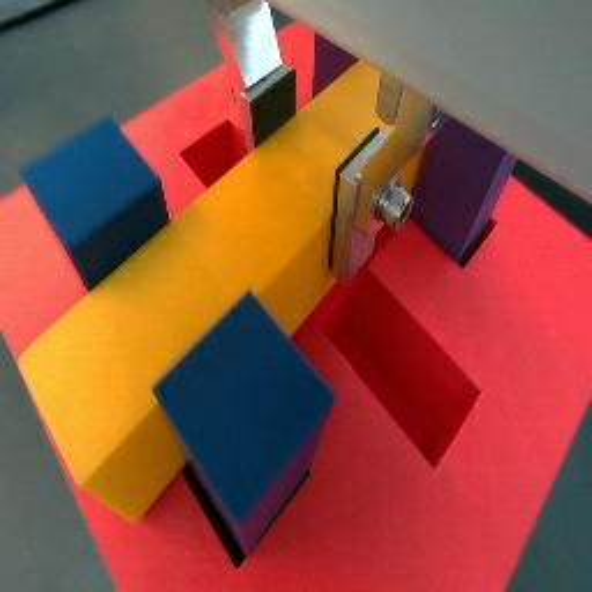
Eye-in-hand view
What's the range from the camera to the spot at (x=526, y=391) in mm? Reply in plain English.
The depth is 147 millimetres.
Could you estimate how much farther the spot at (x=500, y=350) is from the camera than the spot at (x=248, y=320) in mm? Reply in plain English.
I'd say 62 millimetres.
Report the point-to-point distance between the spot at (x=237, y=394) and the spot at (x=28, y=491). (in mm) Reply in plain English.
I get 150 millimetres.
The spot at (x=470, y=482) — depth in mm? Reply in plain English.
About 131 millimetres.
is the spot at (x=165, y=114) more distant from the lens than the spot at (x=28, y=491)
yes
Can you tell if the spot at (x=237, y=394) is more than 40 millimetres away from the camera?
yes
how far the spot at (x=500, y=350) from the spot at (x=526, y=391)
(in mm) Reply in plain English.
About 15 millimetres apart.
